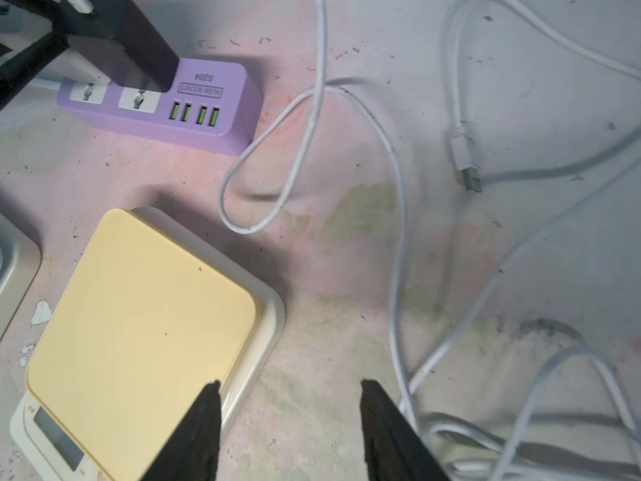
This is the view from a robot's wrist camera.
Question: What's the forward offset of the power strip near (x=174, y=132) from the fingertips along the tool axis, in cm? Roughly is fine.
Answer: Approximately 15 cm.

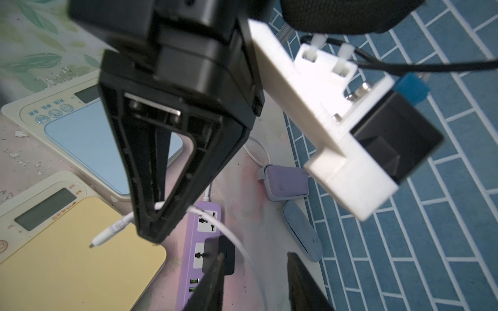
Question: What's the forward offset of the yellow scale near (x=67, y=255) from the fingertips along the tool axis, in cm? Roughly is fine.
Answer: Approximately 7 cm.

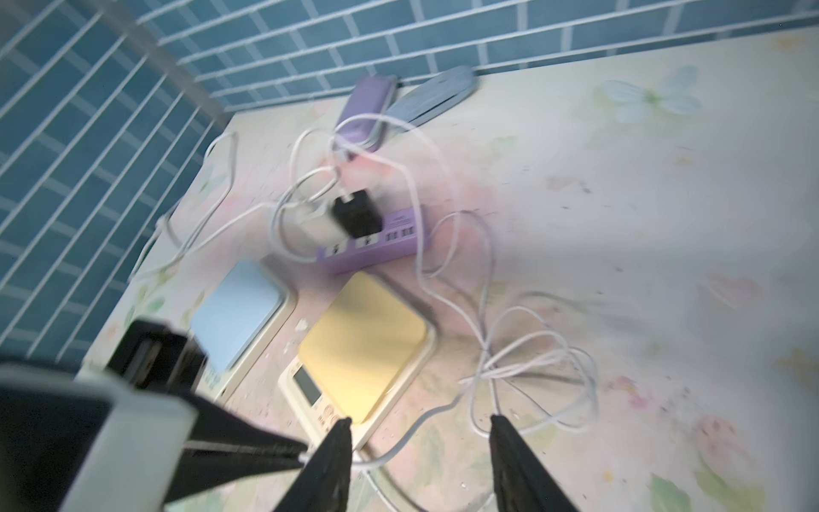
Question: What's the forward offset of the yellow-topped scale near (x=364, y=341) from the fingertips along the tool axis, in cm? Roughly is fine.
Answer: Approximately 20 cm.

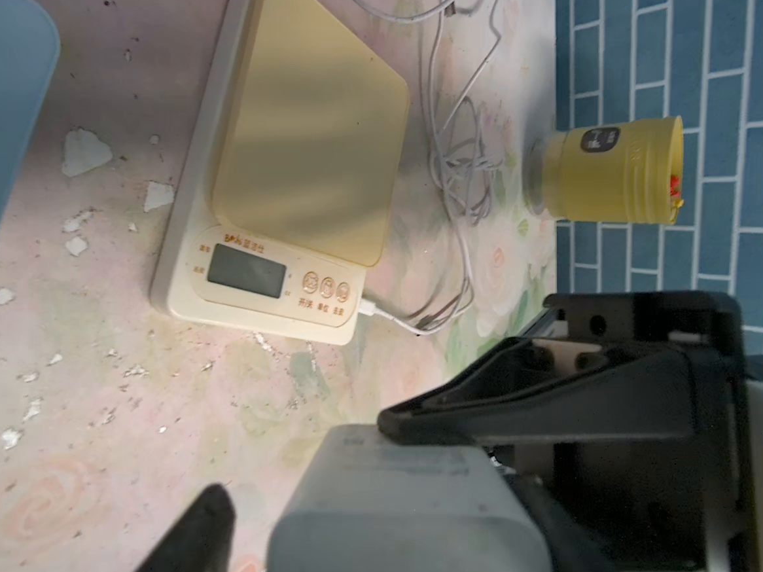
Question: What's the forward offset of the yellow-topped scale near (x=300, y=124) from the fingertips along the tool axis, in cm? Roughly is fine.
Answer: Approximately 17 cm.

